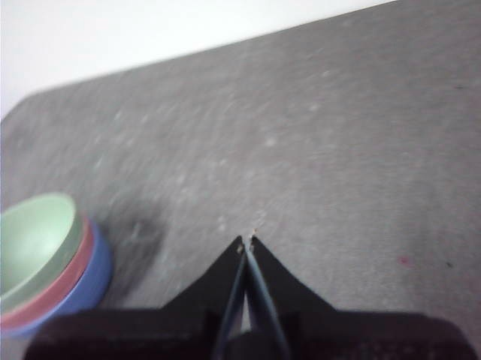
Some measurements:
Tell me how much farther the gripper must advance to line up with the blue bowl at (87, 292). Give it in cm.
17.0 cm
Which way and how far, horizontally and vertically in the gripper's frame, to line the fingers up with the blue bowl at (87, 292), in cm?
16.3 cm to the left and 16.4 cm down
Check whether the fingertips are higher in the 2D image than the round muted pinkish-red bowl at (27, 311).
Yes
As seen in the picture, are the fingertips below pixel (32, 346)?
No
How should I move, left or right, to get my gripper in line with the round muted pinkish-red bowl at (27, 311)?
Left
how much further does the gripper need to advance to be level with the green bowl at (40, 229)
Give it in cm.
24.4 cm
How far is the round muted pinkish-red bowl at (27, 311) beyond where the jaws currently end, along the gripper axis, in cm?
12.3 cm
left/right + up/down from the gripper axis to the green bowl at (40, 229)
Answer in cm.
24.5 cm to the left and 13.1 cm down
